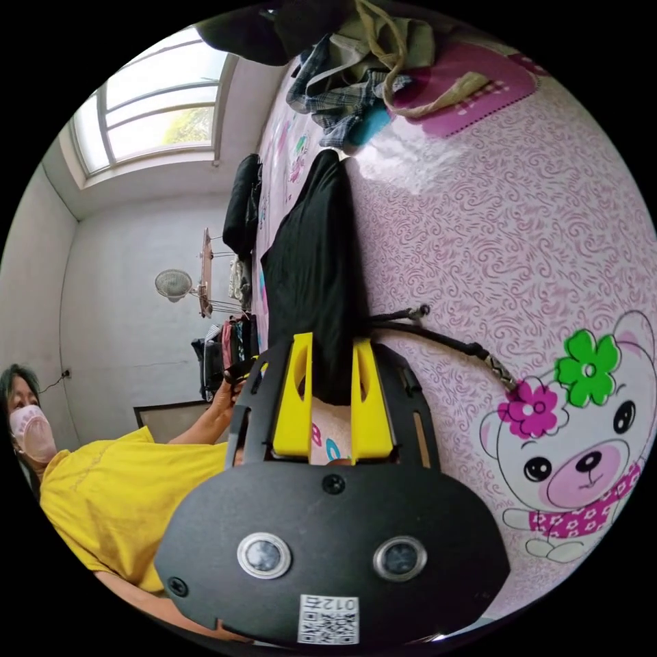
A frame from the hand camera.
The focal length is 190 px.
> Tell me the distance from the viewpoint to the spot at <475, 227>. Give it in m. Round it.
I'd say 0.07 m.
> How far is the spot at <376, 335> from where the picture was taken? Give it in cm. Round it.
It's about 15 cm away.
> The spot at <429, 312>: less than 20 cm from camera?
yes
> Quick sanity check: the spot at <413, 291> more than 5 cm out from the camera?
yes
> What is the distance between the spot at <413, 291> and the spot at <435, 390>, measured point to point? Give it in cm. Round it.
The distance is about 6 cm.
